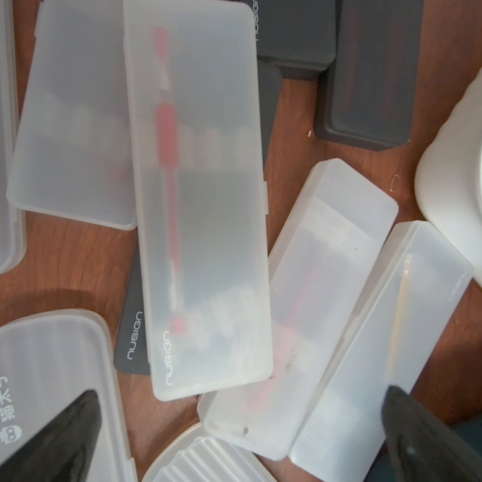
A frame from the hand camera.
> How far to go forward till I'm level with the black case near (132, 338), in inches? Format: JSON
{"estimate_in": 2.5}
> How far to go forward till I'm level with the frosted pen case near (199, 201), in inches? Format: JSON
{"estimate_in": 3.5}
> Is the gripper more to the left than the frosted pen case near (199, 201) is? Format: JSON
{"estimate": false}
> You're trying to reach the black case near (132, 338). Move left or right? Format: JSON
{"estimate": "left"}
